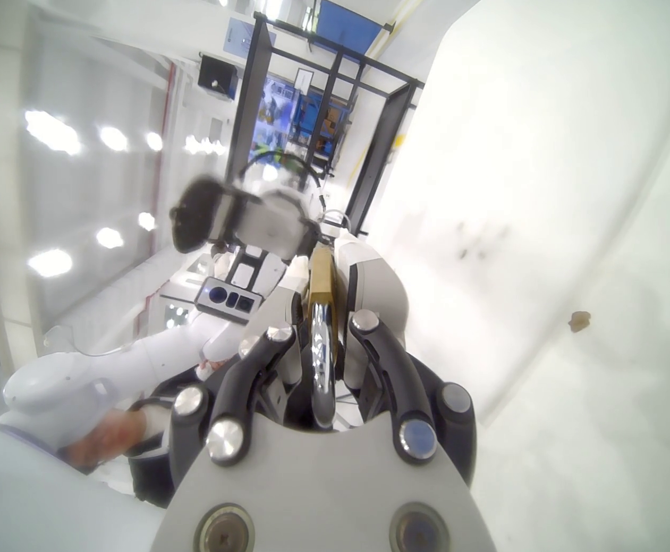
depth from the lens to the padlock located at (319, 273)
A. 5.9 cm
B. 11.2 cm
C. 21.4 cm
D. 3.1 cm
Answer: B
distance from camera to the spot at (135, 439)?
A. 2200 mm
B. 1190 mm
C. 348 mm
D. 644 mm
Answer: D
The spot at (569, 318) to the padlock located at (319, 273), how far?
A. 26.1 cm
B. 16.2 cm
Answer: B
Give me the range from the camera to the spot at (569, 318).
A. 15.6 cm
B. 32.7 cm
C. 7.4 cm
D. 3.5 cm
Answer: A
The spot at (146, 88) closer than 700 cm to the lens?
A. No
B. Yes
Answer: B
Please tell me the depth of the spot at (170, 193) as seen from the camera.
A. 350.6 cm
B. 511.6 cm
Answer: B
